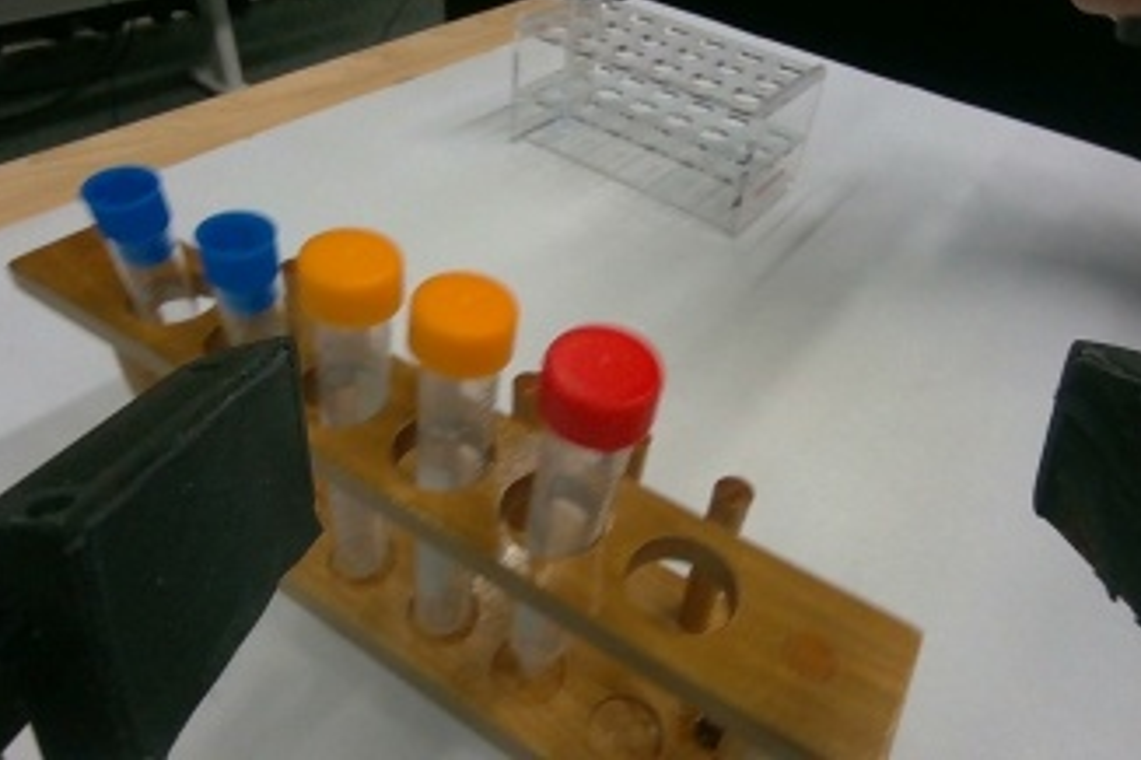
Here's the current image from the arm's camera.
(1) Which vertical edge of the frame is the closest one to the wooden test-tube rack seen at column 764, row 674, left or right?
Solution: right
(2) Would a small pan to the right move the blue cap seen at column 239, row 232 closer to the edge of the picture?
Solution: yes
